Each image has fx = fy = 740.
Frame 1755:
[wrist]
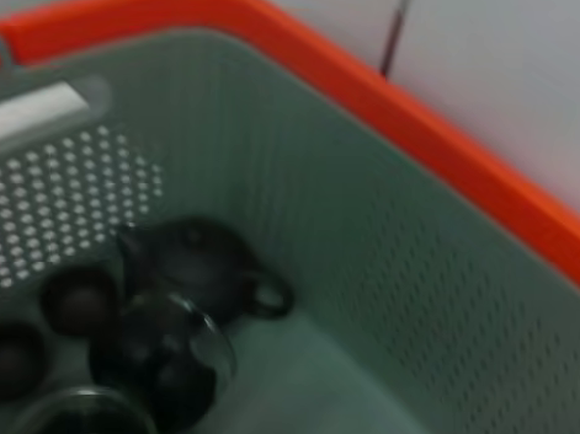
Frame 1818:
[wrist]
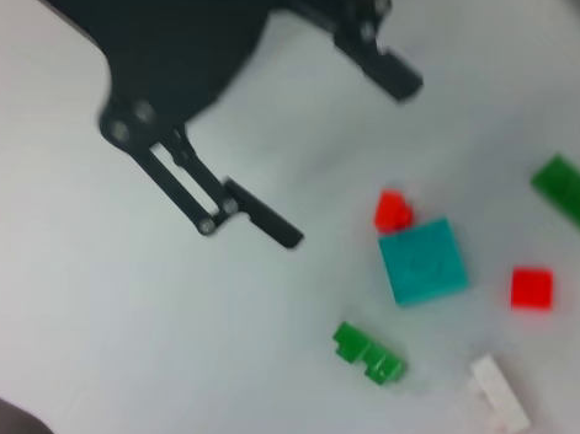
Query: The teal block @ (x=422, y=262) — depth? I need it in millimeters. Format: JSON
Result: {"value_mm": 318}
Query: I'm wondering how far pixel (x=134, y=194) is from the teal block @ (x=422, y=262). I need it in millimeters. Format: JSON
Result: {"value_mm": 149}
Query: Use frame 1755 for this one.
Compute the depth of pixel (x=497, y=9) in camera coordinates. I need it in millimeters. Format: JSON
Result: {"value_mm": 308}
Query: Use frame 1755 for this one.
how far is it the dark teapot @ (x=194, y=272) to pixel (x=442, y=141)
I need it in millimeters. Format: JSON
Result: {"value_mm": 172}
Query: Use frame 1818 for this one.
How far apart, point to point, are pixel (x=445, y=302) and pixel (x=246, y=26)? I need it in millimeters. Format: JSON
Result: {"value_mm": 171}
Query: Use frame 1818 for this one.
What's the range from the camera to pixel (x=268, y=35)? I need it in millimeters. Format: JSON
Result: {"value_mm": 382}
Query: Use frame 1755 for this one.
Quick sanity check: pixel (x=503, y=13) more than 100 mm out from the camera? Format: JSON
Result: {"value": true}
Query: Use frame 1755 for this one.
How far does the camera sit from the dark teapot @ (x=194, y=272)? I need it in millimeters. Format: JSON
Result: {"value_mm": 430}
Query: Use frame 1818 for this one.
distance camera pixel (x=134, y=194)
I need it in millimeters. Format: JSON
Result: {"value_mm": 375}
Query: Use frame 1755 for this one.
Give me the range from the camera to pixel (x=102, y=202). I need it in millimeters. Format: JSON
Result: {"value_mm": 434}
